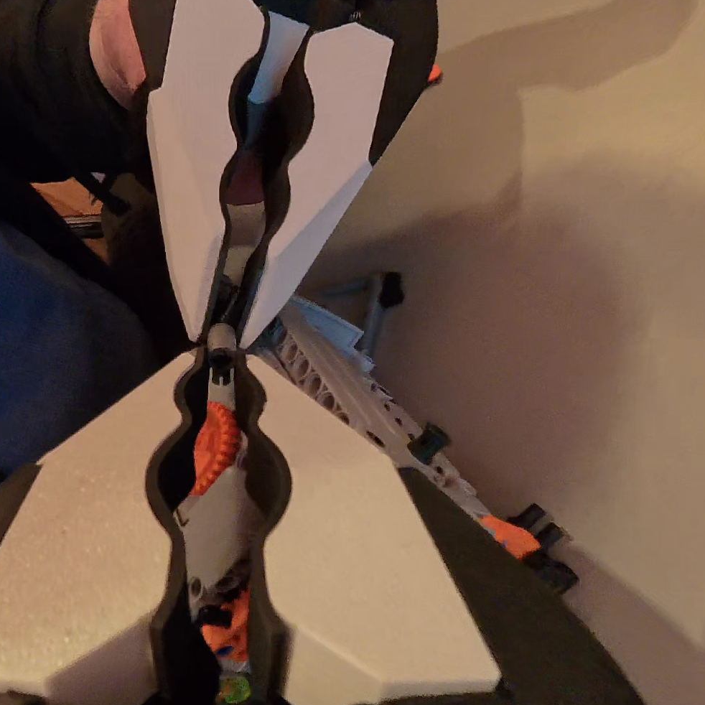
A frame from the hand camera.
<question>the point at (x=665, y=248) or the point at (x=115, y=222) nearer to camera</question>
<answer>The point at (x=665, y=248).</answer>
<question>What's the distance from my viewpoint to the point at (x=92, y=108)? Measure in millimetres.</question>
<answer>275 millimetres.</answer>
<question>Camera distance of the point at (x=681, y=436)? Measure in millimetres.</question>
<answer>192 millimetres.</answer>
